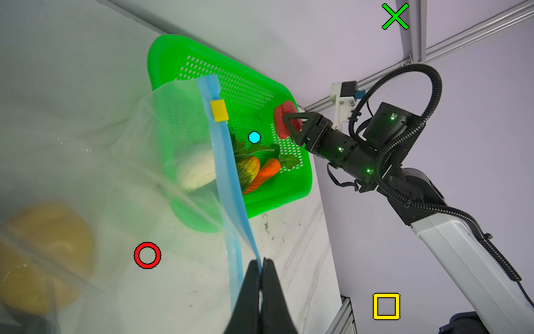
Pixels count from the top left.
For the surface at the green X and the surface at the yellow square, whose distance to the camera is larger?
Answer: The surface at the yellow square.
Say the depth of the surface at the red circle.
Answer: 10.4 inches.
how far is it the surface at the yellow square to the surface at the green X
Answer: 32.5 inches.
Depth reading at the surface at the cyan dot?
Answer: 19.5 inches.
